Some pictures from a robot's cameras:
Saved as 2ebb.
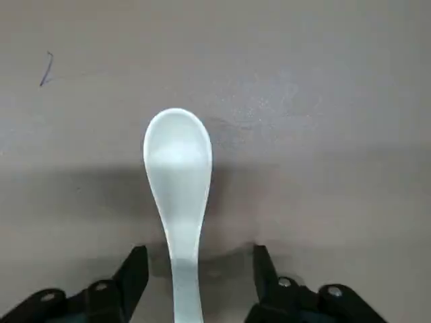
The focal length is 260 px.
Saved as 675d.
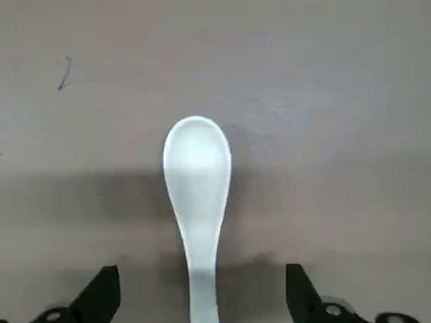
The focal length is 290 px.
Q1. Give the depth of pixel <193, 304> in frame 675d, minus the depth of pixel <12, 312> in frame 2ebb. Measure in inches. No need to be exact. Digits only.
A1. 3

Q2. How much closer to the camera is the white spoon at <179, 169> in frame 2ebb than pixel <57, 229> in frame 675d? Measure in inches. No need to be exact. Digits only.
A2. 1

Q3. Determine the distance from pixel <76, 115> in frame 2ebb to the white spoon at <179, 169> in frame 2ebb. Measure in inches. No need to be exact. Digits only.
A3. 3

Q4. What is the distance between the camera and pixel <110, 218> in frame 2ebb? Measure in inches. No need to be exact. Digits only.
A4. 6

